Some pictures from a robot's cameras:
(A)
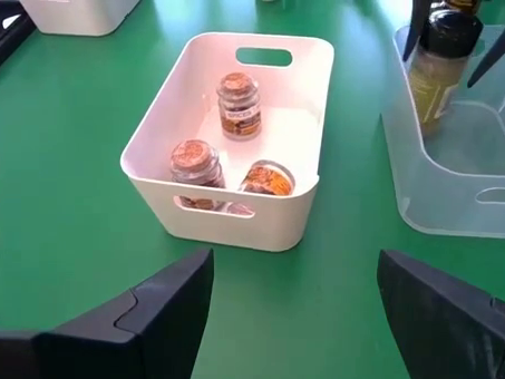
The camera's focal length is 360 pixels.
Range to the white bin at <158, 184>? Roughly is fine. In camera coordinates, the white bin at <158, 184> has a depth of 237 mm.
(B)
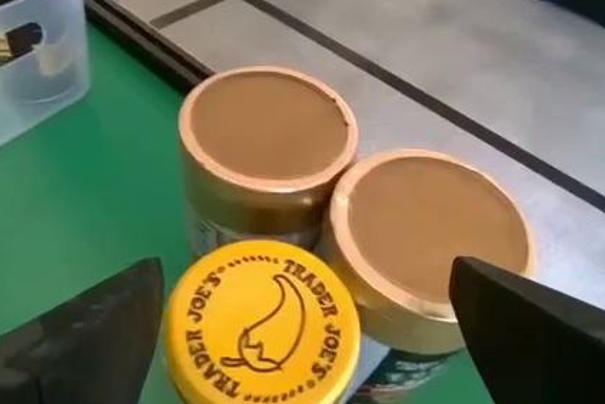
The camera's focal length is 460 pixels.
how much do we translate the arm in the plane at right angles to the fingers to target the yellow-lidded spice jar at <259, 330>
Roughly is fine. Centering the claw on the yellow-lidded spice jar at <259, 330> means moving it 12 mm left and 13 mm down.
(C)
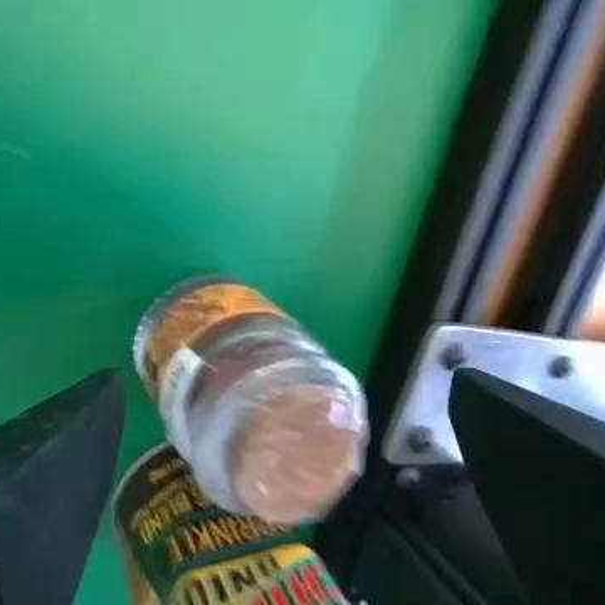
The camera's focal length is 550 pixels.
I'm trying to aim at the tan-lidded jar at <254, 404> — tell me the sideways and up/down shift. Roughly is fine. Lining the jaws up with the tan-lidded jar at <254, 404> requires a translation of 8 mm left and 3 mm down.
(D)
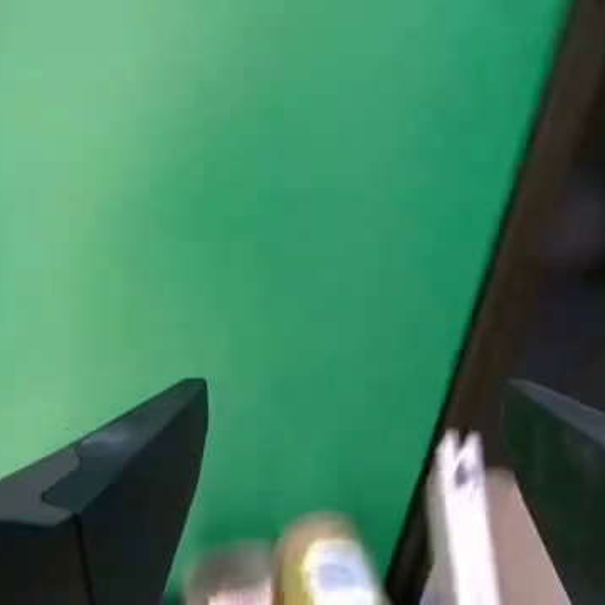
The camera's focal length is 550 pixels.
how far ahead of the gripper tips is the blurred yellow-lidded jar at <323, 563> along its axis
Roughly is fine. The forward distance from the fingertips along the gripper's pointing direction to the blurred yellow-lidded jar at <323, 563> is 91 mm.
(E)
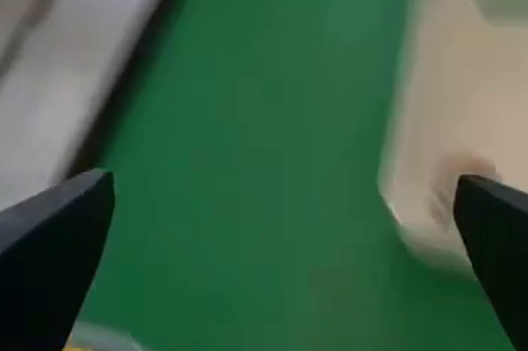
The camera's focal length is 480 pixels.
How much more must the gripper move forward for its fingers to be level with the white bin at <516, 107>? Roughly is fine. Along where the gripper points, the separation between its tips and the white bin at <516, 107> is 257 mm.
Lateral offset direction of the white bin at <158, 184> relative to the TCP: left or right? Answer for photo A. To grasp the white bin at <158, 184>, the jaws have to slide left.
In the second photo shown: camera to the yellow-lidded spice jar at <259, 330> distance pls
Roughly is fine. Relative to the camera, the yellow-lidded spice jar at <259, 330> sits at a depth of 112 mm.
